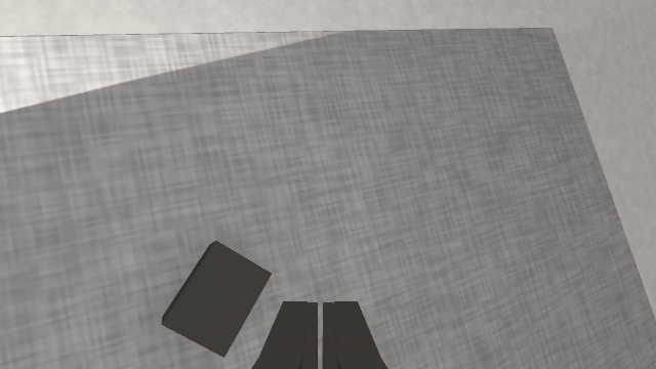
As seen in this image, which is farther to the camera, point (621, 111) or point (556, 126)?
point (621, 111)

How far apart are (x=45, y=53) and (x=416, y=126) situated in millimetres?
369

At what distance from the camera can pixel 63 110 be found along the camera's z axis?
31.3 centimetres

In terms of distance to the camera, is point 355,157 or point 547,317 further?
point 547,317

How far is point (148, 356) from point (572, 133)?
605 mm

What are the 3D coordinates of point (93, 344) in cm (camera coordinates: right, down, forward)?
(-17.8, 12.2, 28.8)

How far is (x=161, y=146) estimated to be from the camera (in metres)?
0.336

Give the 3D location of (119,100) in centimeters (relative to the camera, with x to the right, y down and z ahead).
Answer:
(-18.2, -7.3, 33.1)

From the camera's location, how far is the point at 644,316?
53.6 cm

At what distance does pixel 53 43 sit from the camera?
1.052 feet

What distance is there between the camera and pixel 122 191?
31.7 cm

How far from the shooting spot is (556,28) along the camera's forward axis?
216.0 centimetres

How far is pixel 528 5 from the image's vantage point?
6.907ft

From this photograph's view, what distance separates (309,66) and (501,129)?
0.901 ft

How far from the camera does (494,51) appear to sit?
533mm

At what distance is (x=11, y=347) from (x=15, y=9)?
4.228 ft

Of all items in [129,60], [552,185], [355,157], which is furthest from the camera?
[552,185]
